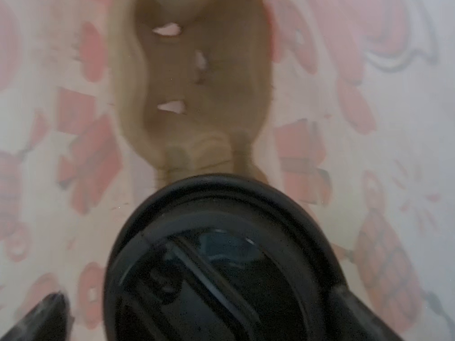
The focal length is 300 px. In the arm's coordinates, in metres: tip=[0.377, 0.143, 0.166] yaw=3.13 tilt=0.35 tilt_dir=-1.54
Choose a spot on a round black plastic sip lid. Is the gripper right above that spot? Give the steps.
Round black plastic sip lid: pixel (225, 321)
Where the gripper would land: (192, 295)
Gap right in the image ~ 0.011 m
Gap up in the image ~ -0.007 m
Image right, in the arm's axes = (cos(yaw), sin(yaw)) = (cos(3.13), sin(3.13)) = (-1.000, 0.012)
Image up, in the arm's axes = (-sin(yaw), cos(yaw)) = (-0.012, -1.000)
Move = gap right * image right + gap up * image up = 0.011 * (-1.000, 0.012) + (-0.007) * (-0.012, -1.000) = (-0.011, 0.007) m
Target = tip + move = (0.377, 0.143) + (-0.011, 0.007) = (0.366, 0.150) m
Distance to move = sqrt((-0.011)**2 + 0.007**2) = 0.013 m
Lined up (within 0.02 m)? 0.013 < 0.02, so yes
